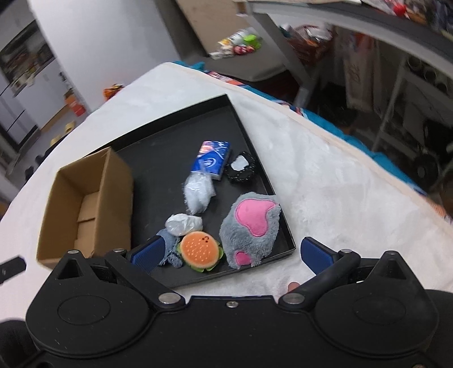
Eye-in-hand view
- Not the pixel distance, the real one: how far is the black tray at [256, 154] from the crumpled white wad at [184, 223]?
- 15.6 cm
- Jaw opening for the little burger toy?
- 6.0 cm
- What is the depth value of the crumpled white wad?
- 28.5 cm
